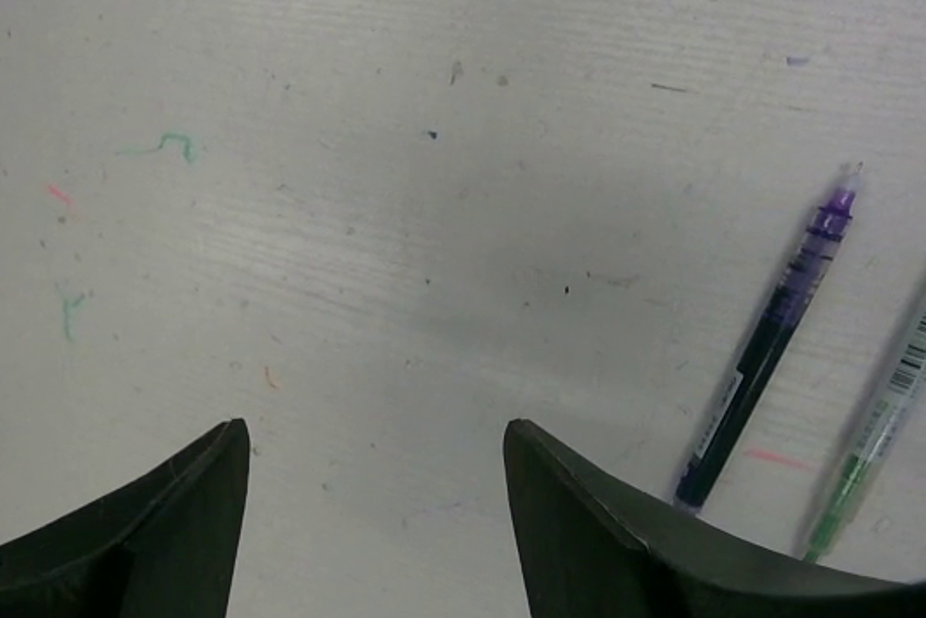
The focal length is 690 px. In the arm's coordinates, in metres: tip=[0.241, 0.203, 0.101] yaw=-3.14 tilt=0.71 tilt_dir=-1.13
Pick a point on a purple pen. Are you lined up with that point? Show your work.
Purple pen: pixel (808, 267)
Going straight down, the gripper lands at: (469, 310)
Offset right in the image ~ 0.096 m
Offset up in the image ~ 0.022 m
Image right, in the arm's axes = (cos(yaw), sin(yaw)) = (cos(-3.14), sin(-3.14)) = (-1.000, -0.002)
Image up, in the arm's axes = (-sin(yaw), cos(yaw)) = (0.002, -1.000)
Move = offset right * image right + offset up * image up = 0.096 * (-1.000, -0.002) + 0.022 * (0.002, -1.000) = (-0.096, -0.022) m
Target = tip + move = (0.241, 0.203) + (-0.096, -0.022) = (0.145, 0.181) m
Length of the move = sqrt((-0.096)**2 + (-0.022)**2) = 0.098 m
Lined up (within 0.02 m)? 0.098 >= 0.02, so no
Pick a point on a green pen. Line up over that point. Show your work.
Green pen: pixel (893, 398)
Going straight down, the gripper lands at: (469, 310)
Offset right in the image ~ 0.123 m
Offset up in the image ~ -0.014 m
Image right, in the arm's axes = (cos(yaw), sin(yaw)) = (cos(-3.14), sin(-3.14)) = (-1.000, -0.002)
Image up, in the arm's axes = (-sin(yaw), cos(yaw)) = (0.002, -1.000)
Move = offset right * image right + offset up * image up = 0.123 * (-1.000, -0.002) + (-0.014) * (0.002, -1.000) = (-0.123, 0.014) m
Target = tip + move = (0.241, 0.203) + (-0.123, 0.014) = (0.118, 0.217) m
Length of the move = sqrt((-0.123)**2 + 0.014**2) = 0.124 m
Lined up before moving (within 0.02 m)? 0.124 >= 0.02, so no
